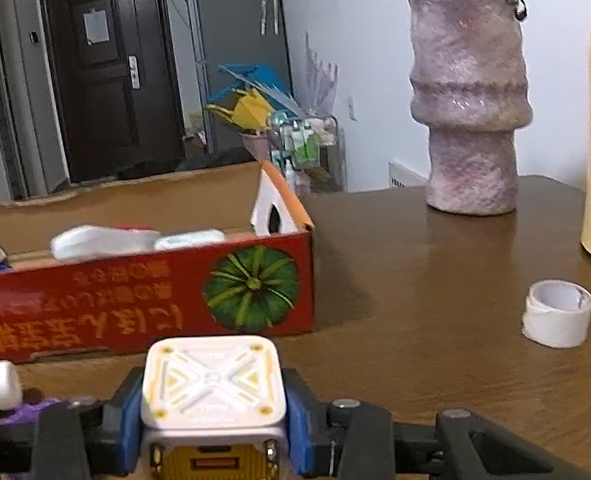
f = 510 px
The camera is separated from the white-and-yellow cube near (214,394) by 12 centimetres.
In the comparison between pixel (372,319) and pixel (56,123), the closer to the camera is pixel (372,319).
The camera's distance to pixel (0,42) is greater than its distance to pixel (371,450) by 320 centimetres.
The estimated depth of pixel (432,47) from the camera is 48 centimetres.
